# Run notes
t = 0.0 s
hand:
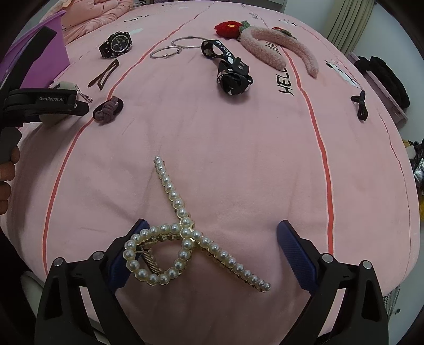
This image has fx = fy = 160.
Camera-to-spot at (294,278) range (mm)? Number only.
91
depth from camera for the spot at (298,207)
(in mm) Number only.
111
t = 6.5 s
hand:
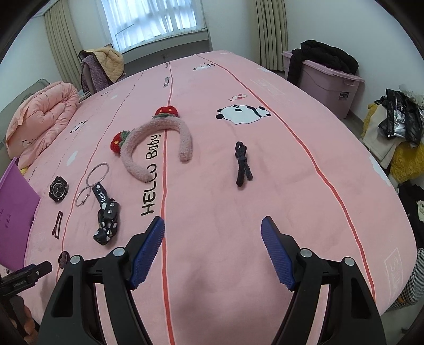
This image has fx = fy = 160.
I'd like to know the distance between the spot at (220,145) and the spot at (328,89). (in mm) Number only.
1134
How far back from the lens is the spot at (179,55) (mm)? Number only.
2089
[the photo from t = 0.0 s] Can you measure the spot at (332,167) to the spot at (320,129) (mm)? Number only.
49
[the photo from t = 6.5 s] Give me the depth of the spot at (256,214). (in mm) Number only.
195
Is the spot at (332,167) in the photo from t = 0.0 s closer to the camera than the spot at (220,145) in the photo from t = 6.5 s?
yes
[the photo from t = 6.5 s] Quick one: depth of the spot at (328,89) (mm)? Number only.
808
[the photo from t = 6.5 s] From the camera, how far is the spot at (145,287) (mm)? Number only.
157
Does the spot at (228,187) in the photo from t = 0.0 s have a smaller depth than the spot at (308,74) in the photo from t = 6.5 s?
yes
